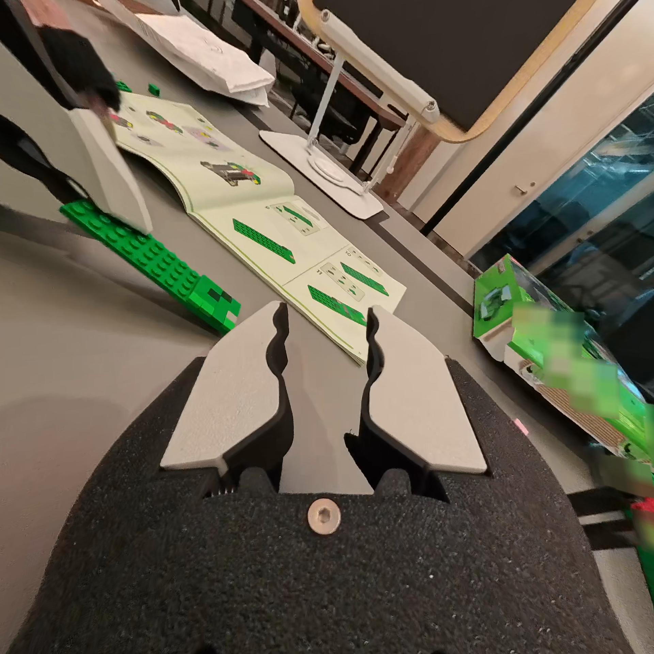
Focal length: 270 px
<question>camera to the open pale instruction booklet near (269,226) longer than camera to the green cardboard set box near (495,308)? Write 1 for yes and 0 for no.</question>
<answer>0</answer>
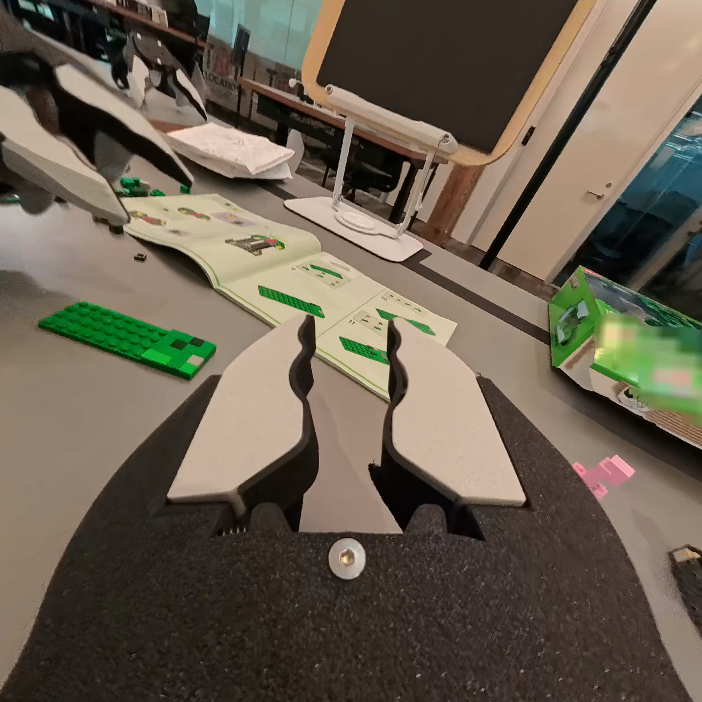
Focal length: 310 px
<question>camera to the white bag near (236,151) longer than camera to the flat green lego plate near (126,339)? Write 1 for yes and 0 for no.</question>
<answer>1</answer>
